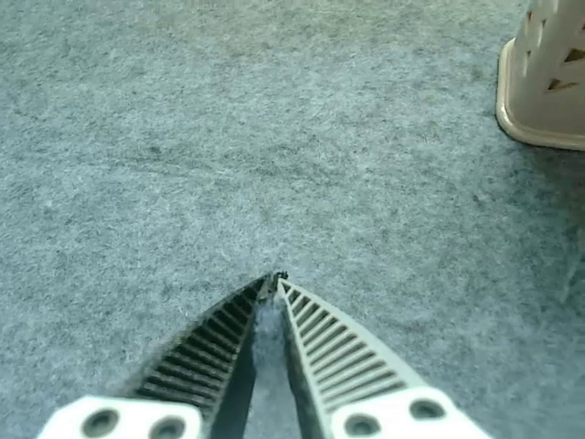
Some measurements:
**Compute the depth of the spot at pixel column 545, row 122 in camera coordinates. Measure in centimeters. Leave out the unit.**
18.8

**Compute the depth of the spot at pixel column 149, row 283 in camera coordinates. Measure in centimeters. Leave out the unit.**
18.5

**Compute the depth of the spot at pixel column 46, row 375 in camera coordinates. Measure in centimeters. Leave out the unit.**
17.1

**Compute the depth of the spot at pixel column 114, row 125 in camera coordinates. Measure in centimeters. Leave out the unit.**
23.5

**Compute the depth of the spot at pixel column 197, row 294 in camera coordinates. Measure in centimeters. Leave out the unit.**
18.0

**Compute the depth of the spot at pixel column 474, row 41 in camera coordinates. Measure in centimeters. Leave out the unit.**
23.1

